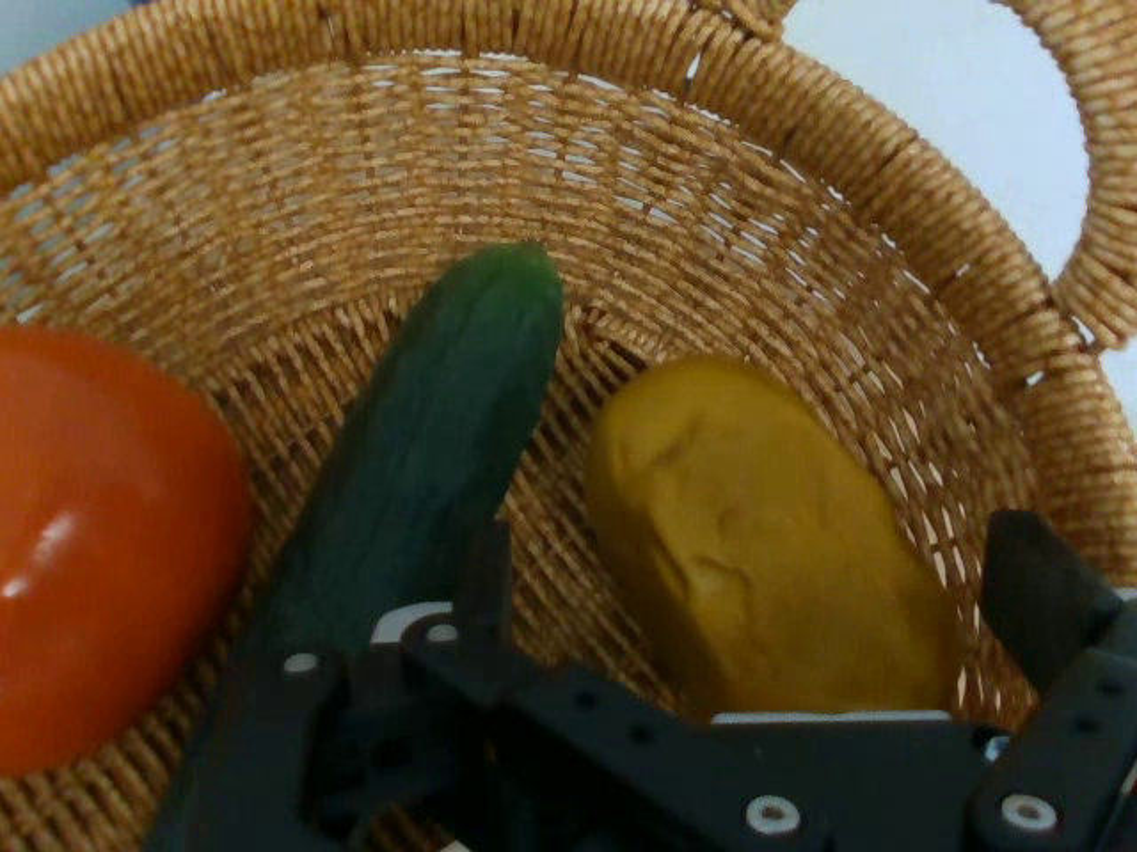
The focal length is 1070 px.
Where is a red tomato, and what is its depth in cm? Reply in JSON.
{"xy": [98, 535], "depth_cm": 19.3}
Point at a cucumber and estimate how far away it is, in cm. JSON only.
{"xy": [429, 446], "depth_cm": 22.5}
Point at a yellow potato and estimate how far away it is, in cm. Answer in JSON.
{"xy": [764, 535], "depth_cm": 19.8}
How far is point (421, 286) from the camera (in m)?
0.276
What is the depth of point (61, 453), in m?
0.193
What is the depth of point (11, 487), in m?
0.186
